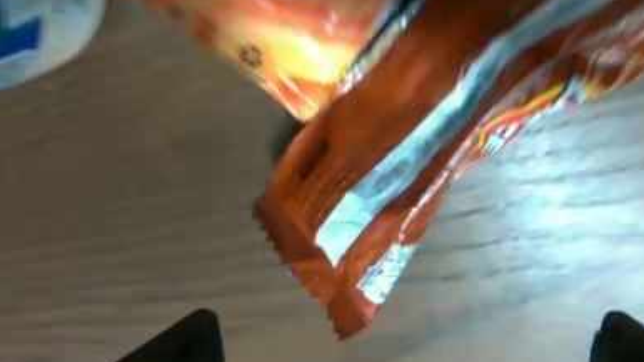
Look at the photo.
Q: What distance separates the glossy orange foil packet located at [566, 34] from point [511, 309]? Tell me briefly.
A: roughly 93 mm
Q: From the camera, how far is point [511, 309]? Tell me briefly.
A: About 160 mm from the camera.
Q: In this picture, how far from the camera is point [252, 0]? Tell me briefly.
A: Its depth is about 105 mm.
